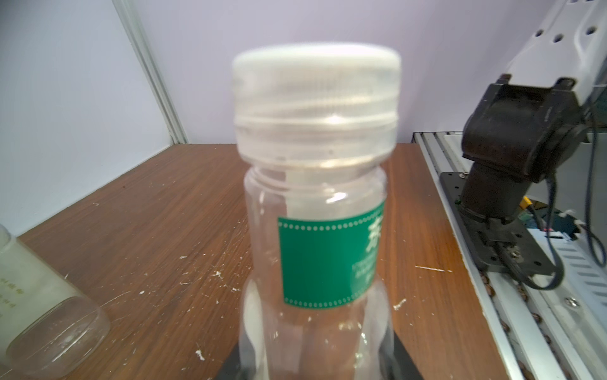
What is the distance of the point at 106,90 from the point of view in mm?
510

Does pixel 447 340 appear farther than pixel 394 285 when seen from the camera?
No

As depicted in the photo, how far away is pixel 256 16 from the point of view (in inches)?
19.16

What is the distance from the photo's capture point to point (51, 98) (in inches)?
16.66

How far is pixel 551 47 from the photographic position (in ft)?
0.650

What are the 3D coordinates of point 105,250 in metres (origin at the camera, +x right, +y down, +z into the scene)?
(-0.300, 0.062, 0.322)

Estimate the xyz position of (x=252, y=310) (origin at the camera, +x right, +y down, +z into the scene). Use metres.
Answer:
(-0.017, 0.033, 0.073)

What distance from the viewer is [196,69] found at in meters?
0.578

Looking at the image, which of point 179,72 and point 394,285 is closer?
point 394,285

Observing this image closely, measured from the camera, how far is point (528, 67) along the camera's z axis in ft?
0.694

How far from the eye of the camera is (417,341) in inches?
7.58

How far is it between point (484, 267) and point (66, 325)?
1.392ft

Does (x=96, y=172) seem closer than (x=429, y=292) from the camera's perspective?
No

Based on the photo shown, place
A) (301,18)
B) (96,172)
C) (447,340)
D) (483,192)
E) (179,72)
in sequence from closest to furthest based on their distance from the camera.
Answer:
(447,340)
(483,192)
(301,18)
(96,172)
(179,72)

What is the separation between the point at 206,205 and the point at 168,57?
46.1 centimetres

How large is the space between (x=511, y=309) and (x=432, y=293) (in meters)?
0.072

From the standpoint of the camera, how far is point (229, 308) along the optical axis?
23.2 cm

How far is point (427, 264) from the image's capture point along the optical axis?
0.830 feet

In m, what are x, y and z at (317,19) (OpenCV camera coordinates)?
(0.031, -0.381, 0.463)

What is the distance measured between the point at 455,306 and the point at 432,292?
0.071 ft

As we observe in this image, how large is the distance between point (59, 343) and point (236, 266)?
163mm

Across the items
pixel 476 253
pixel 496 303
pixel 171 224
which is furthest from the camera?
pixel 171 224

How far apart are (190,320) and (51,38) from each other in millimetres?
596
